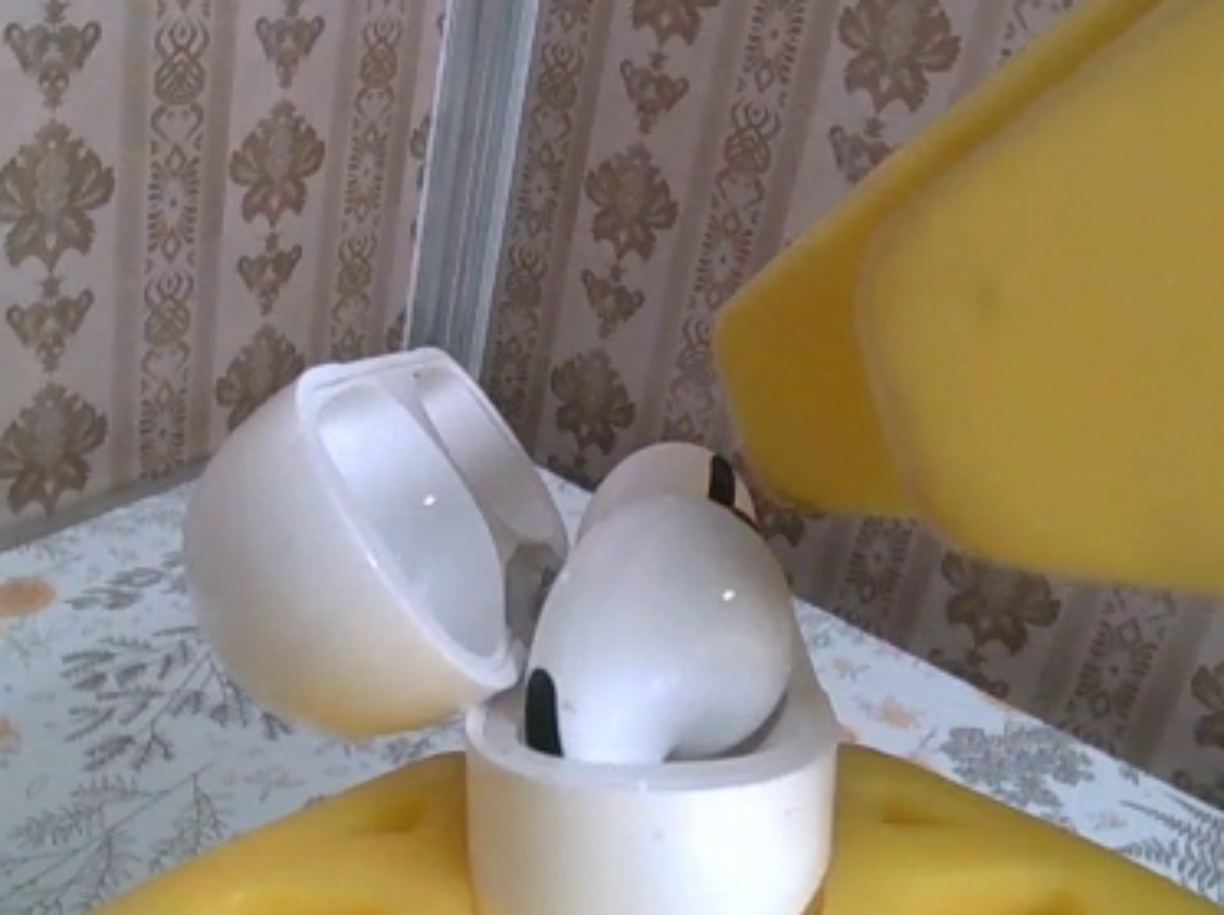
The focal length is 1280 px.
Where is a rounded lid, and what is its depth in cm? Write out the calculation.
Position in the image: (362, 549)
Endpoints: (262, 407), (481, 698)
Span in pixels = sqrt((481 - 262)^2 + (698 - 407)^2) = 364 px
True span ≈ 1.9 cm
Depth = focal length * true span / span in pixels = 1280 * 1.9 / 364 = 6.7 cm
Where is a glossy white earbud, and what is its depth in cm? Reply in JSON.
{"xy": [657, 621], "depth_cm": 7.3}
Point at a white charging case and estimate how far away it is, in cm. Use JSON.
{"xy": [641, 910], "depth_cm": 6.4}
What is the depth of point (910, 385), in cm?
5.5
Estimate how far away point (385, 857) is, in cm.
7.6
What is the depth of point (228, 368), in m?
0.748
